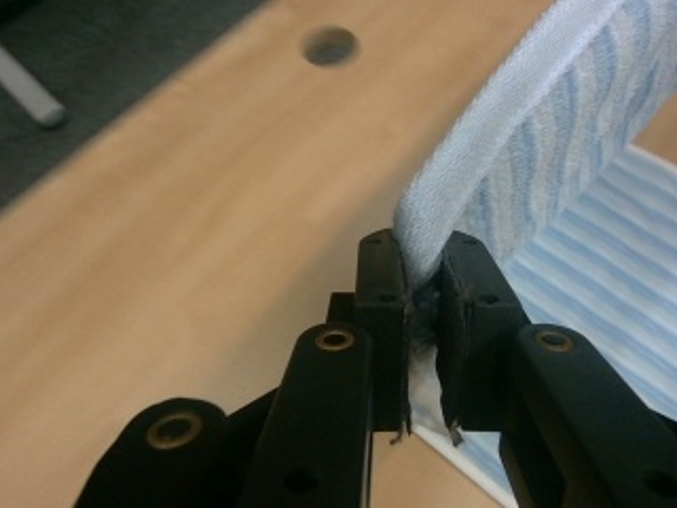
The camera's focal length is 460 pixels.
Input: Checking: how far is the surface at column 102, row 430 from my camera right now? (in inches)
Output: ~11.5 inches
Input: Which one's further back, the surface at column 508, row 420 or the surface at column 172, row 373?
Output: the surface at column 172, row 373
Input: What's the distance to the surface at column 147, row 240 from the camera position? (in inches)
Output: ~13.6 inches
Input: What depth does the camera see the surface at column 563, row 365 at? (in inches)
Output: ~2.5 inches
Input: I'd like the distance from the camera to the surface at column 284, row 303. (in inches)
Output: ~12.3 inches
